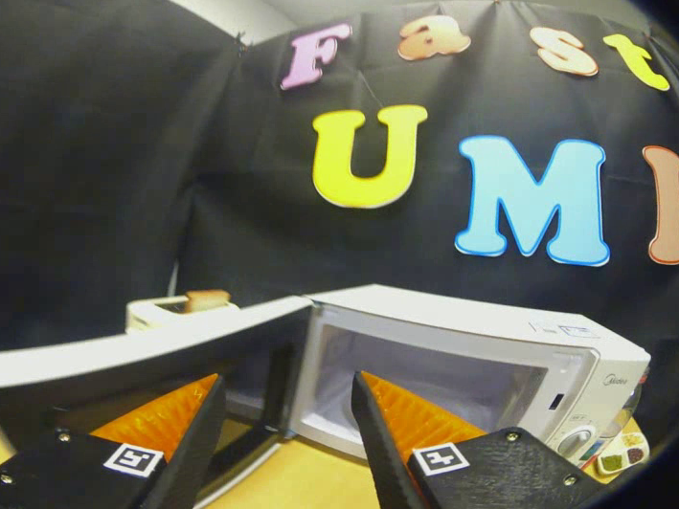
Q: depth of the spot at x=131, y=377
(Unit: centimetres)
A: That's 12.5 centimetres.
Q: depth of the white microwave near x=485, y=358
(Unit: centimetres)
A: That's 25.4 centimetres.
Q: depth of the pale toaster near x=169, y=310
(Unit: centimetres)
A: That's 46.7 centimetres.
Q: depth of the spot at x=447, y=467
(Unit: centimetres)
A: That's 6.3 centimetres.
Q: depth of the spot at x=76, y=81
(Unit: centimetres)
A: That's 49.8 centimetres.
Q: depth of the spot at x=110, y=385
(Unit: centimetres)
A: That's 11.2 centimetres.
